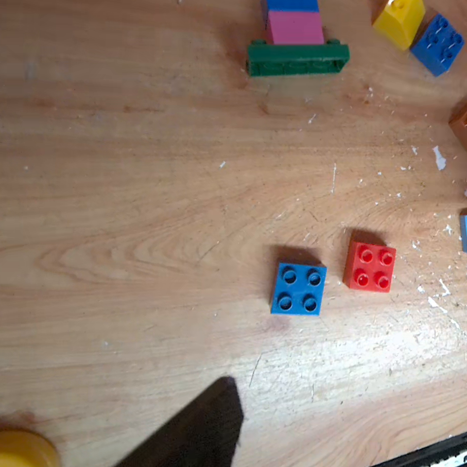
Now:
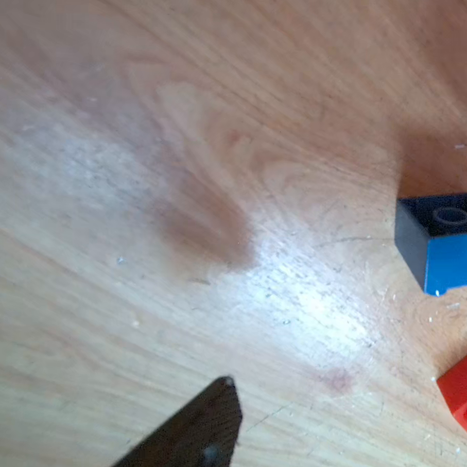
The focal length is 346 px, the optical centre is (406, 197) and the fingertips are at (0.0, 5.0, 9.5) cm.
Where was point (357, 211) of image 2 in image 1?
[199, 236]
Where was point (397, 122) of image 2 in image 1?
[178, 182]
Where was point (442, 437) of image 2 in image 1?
[386, 310]
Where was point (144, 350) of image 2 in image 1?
[153, 379]
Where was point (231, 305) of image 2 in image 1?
[178, 326]
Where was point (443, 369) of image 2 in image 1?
[340, 273]
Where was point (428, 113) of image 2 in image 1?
[190, 165]
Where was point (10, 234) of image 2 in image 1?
[48, 367]
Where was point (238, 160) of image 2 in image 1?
[119, 260]
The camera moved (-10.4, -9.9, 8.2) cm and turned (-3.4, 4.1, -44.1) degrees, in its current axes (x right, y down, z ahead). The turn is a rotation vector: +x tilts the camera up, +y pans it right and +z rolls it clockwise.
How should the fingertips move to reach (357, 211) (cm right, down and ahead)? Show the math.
Same point in image 1: (199, 236)
Lens distortion: small
Without the rotation = (199, 236) rotated by (3.4, -4.1, 44.1) degrees = (205, 46)
Shift in y = 46 − 211 = -165 px
Pixels from centre = 46 − 197 = -151 px
Depth = (focal length × move down − pixels from centre × move ahead) / shift = (346 × (-9.9) − (-151) × 8.2) / (-165) = (-3425.4 − (-1238.2)) / (-165) = -2187.2 / (-165) = 13.3 cm
Right of the camera = (x − centre x) × depth / focal length = (357 − 406) × 13.3 / 346 = -1.9 cm
Down from the camera = (y − centre y) × depth / focal length = (211 − 197) × 13.3 / 346 = 0.5 cm
From the fingertips = (right, down, depth) − fingertips = (-1.9, 0.5, 13.3) − (0.0, 5.0, 9.5) = (-1.9, -4.5, 3.8) cm
Is that point where the fingertips would close? no
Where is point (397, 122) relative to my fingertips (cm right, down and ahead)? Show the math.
Same point in image 1: (178, 182)
Lens distortion: small
Without the rotation = (178, 182) rotated by (3.4, -4.1, 44.1) degrees = (227, -12)
Shift in x = 227 − 397 = -170 px
Pixels from centre = 227 − 406 = -179 px
Depth = (focal length × move right − pixels from centre × move ahead) / shift = (346 × (-10.4) − (-179) × 8.2) / (-170) = (-3598.4 − (-1467.8)) / (-170) = -2130.6 / (-170) = 12.5 cm
Right of the camera ≈ -0.3 cm
Down from the camera ≈ -2.5 cm
From the fingertips = (right, down, depth) − fingertips = (-0.3, -2.5, 12.5) − (0.0, 5.0, 9.5) = (-0.3, -7.5, 3.0) cm
Is that point where the fingertips would close? no
